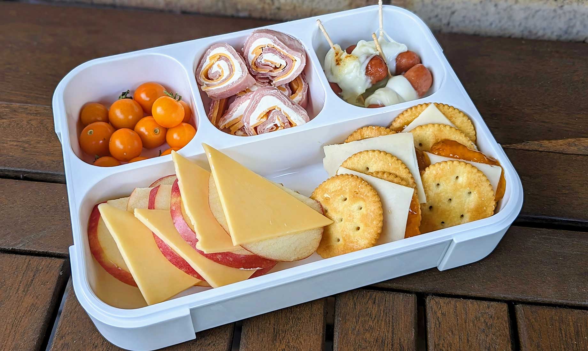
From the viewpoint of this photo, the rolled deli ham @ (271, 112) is 0.42 m away.
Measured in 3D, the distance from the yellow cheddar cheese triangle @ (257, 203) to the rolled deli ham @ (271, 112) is 0.07 m.
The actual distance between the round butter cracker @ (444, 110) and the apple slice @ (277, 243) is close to 0.13 m.
